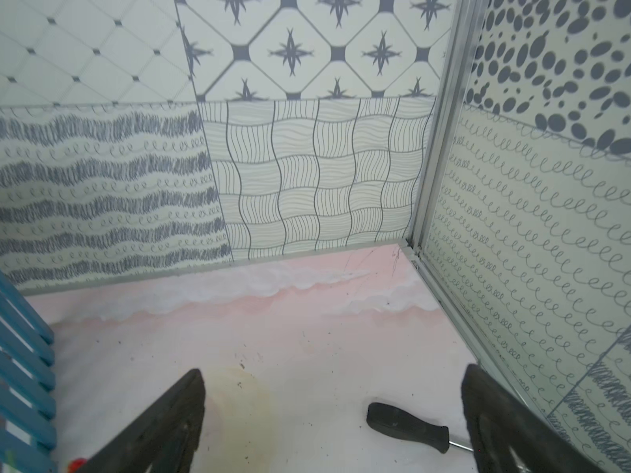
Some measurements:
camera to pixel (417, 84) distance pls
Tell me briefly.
The distance from the camera to pixel (417, 84) is 424 mm.
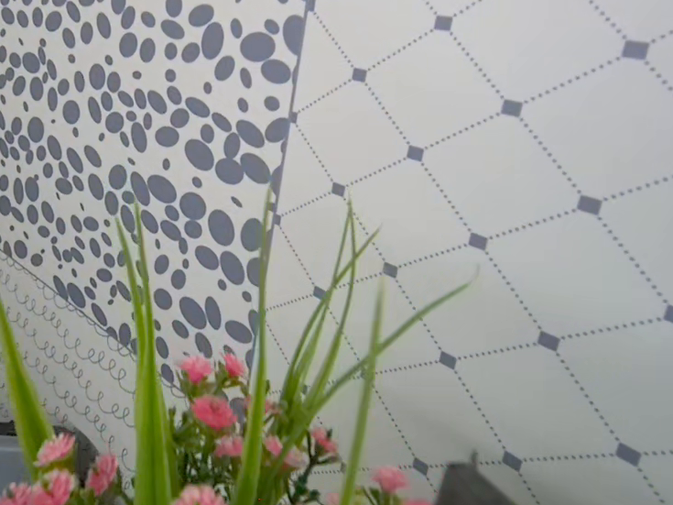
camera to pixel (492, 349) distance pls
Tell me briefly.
The distance from the camera to pixel (492, 349) is 312 mm.
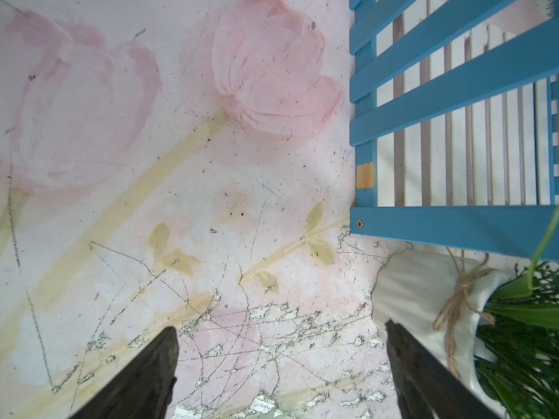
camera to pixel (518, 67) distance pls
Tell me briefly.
The distance from the camera to pixel (518, 67) is 102 mm.
